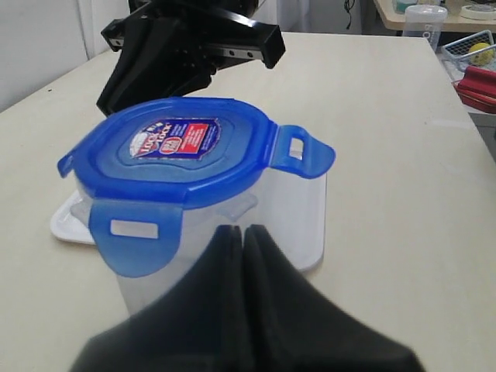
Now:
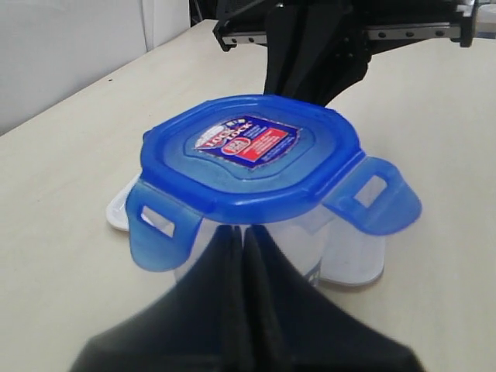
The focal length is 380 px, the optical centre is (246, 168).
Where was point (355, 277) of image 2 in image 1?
[298, 264]
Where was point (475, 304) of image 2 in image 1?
[404, 278]
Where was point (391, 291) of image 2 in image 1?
[331, 273]
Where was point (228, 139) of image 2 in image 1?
[159, 142]
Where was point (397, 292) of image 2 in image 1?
[337, 274]
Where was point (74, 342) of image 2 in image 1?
[25, 356]
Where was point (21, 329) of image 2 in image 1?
out of view
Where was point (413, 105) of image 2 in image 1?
[348, 102]
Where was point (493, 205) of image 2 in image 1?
[419, 188]
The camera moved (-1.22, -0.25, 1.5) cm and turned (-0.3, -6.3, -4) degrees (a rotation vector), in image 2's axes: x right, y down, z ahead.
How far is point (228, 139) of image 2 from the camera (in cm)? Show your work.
Match in image 1: (159, 142)
Lens distortion: small
With the camera's turn undone = (159, 142) rotated by (0.3, 6.3, 4) degrees = (204, 136)
Disparity in x = 204 - 228 = -24 px
Pixels from centre = 204 - 246 = -42 px
Depth = (focal length · move right - pixels from centre · move ahead) / disparity = (380 · (-1.22) - (-42) · 1.5) / (-24) = (-463.6 - (-63)) / (-24) = -400.6 / (-24) = 16.7 cm
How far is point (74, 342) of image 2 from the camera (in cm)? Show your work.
Match in image 1: (25, 356)
Lens distortion: small
With the camera's turn undone = (25, 356) rotated by (0.3, 6.3, 4) degrees = (67, 330)
Disparity in y = 330 - 342 = -12 px
Pixels from centre = 330 - 168 = 162 px
Depth = (focal length · move down - pixels from centre · move ahead) / disparity = (380 · (-0.25) - 162 · 1.5) / (-12) = (-95 - 243) / (-12) = -338 / (-12) = 28.2 cm
